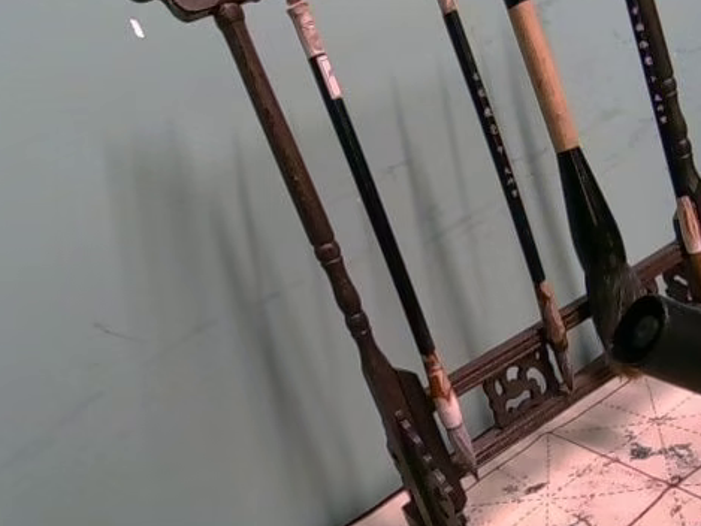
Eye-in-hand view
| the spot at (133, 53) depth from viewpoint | 0.340 m |
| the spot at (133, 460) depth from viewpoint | 0.360 m |
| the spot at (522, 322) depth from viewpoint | 0.444 m |
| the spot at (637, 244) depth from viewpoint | 0.480 m |
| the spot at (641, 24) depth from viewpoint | 0.324 m |
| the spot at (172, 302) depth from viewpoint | 0.361 m |
